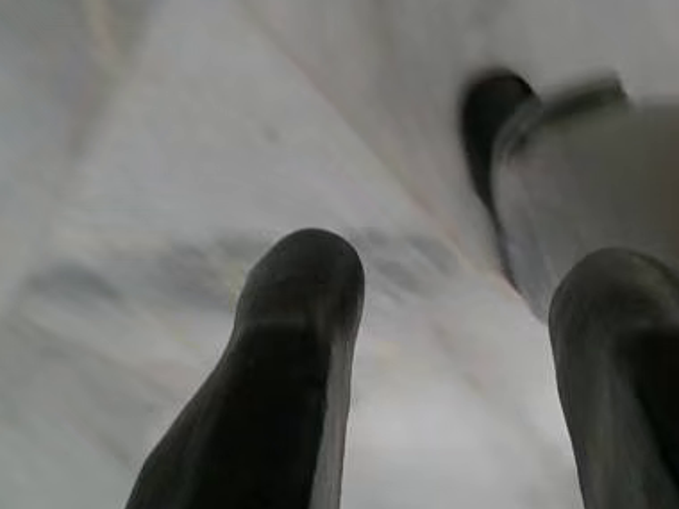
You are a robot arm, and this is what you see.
distance camera the pale marble floor at column 99, row 95
Answer in a sentence.
Answer: I'd say 60.9 cm.
So is the spot at pixel column 460, row 75 further from the camera than 30 cm, would you say? Return a boolean.
Answer: true
How much distance lies between the pale marble floor at column 99, row 95 and the spot at pixel column 427, row 399, point to point? Tell me briefly.
Answer: 38.1 cm
